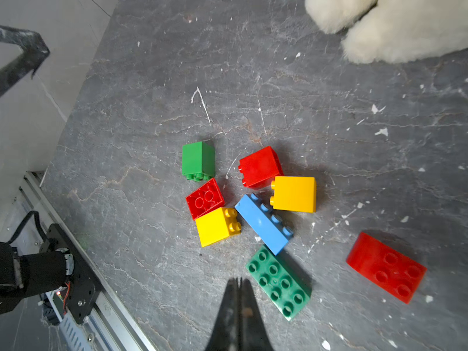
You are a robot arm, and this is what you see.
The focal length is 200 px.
Input: Which 3D move takes the yellow brick located at [294, 196] to the long blue brick located at [265, 222], stated as camera left/right, up/down and forward/back distances?
[A] 0.028 metres left; 0.025 metres down; 0.008 metres forward
[B] 0.028 metres right; 0.025 metres up; 0.008 metres forward
[C] 0.028 metres right; 0.025 metres down; 0.008 metres forward
[D] 0.028 metres left; 0.025 metres up; 0.008 metres forward
Output: [A]
Input: In the wrist camera's frame, what's the left/right, up/down and forward/back translation from the yellow brick located at [294, 196] to the green brick located at [271, 272]?
[A] 0.022 metres right; 0.072 metres up; 0.006 metres forward
[B] 0.022 metres left; 0.072 metres down; 0.006 metres forward
[C] 0.022 metres left; 0.072 metres up; 0.006 metres forward
[D] 0.022 metres right; 0.072 metres down; 0.006 metres forward
Output: [B]
Input: Is the green brick located at [271, 272] too wide for the robot's fingers, which open to 0.07 metres?
[A] Yes
[B] No
Output: [B]
